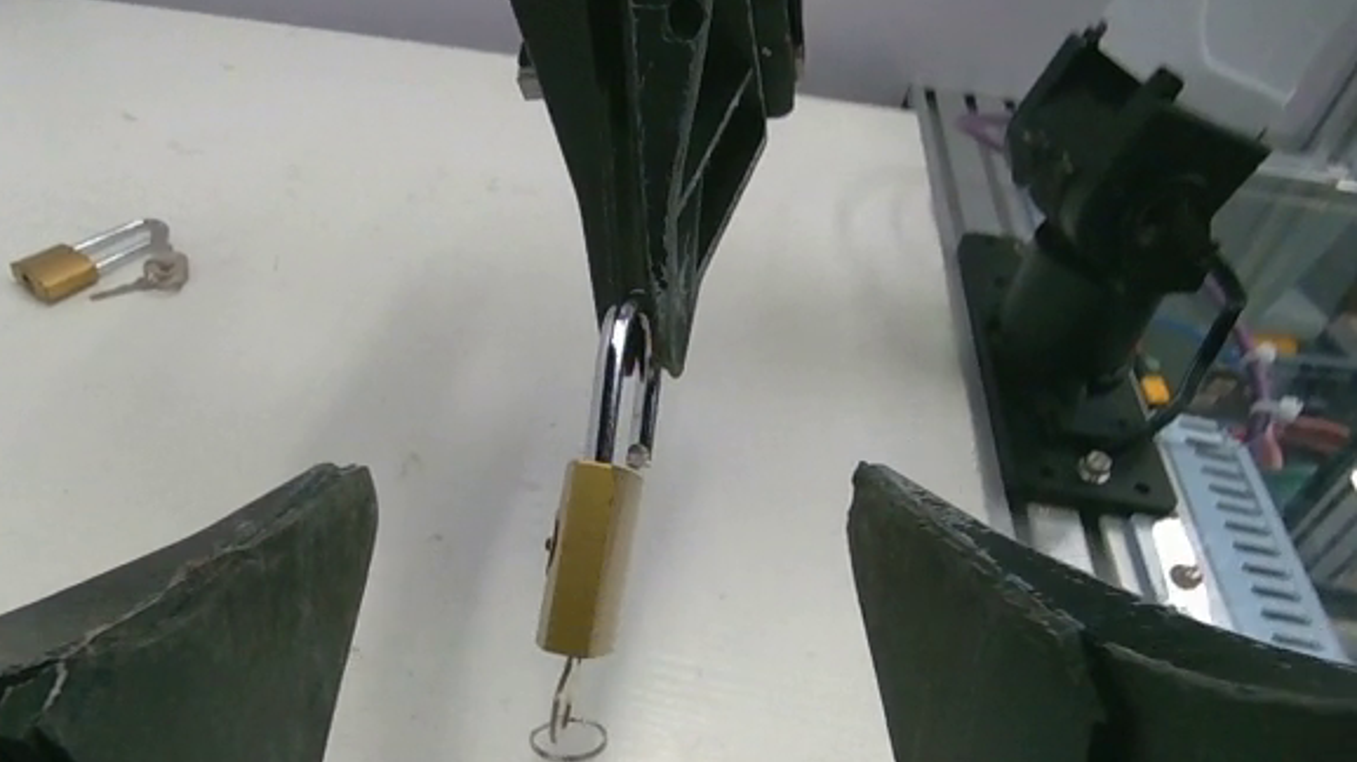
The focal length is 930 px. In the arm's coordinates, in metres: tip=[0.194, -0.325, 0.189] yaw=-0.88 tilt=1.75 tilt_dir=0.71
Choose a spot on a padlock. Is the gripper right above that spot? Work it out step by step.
Padlock: at (591, 532)
Spot straight below the gripper: (594, 658)
Error right in the image ≈ -0.001 m
Error up in the image ≈ 0.019 m
Image right, in the arm's axes = (cos(yaw), sin(yaw)) = (cos(-0.88), sin(-0.88)) = (0.637, -0.771)
Image up, in the arm's axes = (-sin(yaw), cos(yaw)) = (0.771, 0.637)
Move = error right * image right + error up * image up = -0.001 * (0.637, -0.771) + 0.019 * (0.771, 0.637) = (0.014, 0.013) m
Goal = tip + move = (0.194, -0.325) + (0.014, 0.013) = (0.208, -0.312) m
Distance to move = sqrt(0.014^2 + 0.013^2) = 0.019 m
Lined up (within 0.02 m)? 0.019 < 0.02, so yes
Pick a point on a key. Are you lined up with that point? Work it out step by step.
Key: at (168, 271)
Spot straight below the gripper: (594, 658)
Error right in the image ≈ -0.212 m
Error up in the image ≈ 0.269 m
Image right, in the arm's axes = (cos(yaw), sin(yaw)) = (cos(-0.88), sin(-0.88)) = (0.637, -0.771)
Image up, in the arm's axes = (-sin(yaw), cos(yaw)) = (0.771, 0.637)
Move = error right * image right + error up * image up = -0.212 * (0.637, -0.771) + 0.269 * (0.771, 0.637) = (0.072, 0.335) m
Goal = tip + move = (0.194, -0.325) + (0.072, 0.335) = (0.266, 0.010) m
Distance to move = sqrt(0.072^2 + 0.335^2) = 0.343 m
Lined up (within 0.02 m)? 0.343 >= 0.02, so no
